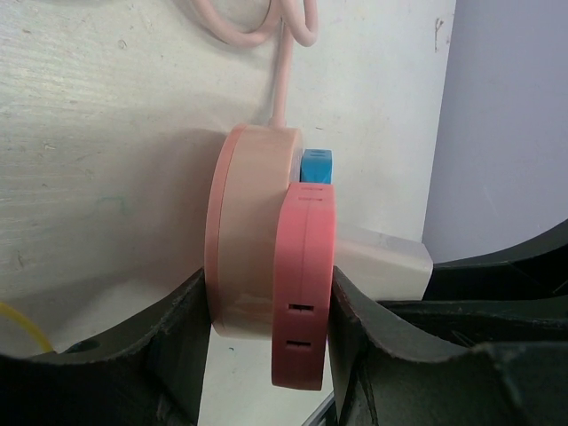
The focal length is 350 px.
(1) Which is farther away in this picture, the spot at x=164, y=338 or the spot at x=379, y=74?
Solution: the spot at x=379, y=74
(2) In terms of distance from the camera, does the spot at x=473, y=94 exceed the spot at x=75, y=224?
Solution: yes
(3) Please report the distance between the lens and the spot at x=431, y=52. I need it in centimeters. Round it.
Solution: 48 cm
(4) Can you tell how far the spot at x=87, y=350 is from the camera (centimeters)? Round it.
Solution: 7 cm
